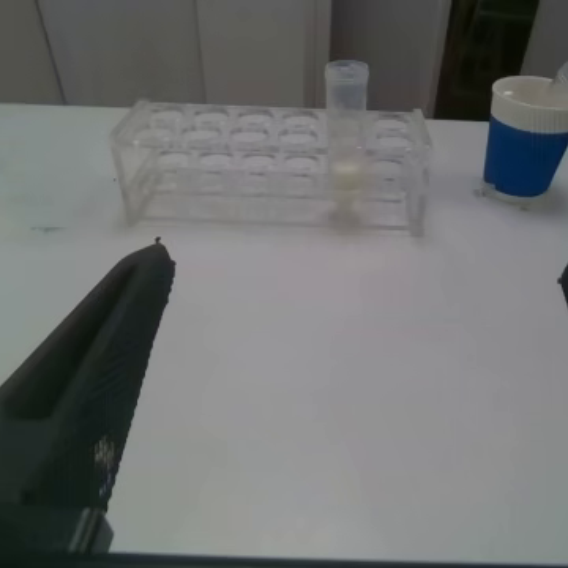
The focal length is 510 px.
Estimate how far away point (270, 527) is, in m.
0.232
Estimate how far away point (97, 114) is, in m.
0.583
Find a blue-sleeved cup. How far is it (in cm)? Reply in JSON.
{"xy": [537, 112], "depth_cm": 39.7}
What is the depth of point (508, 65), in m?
2.416
